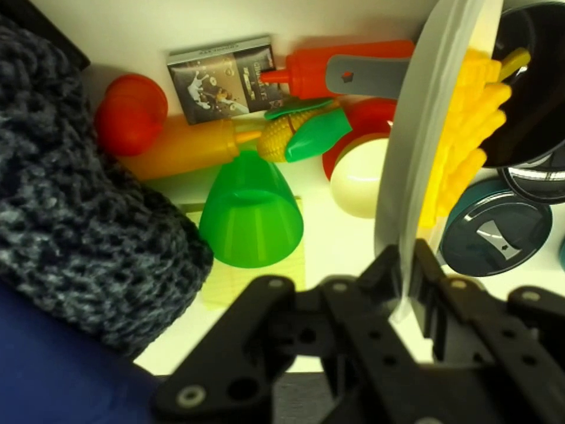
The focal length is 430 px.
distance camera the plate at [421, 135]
14.0 centimetres.
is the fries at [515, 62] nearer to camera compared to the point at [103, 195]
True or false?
False.
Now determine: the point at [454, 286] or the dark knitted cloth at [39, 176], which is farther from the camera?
The dark knitted cloth at [39, 176].
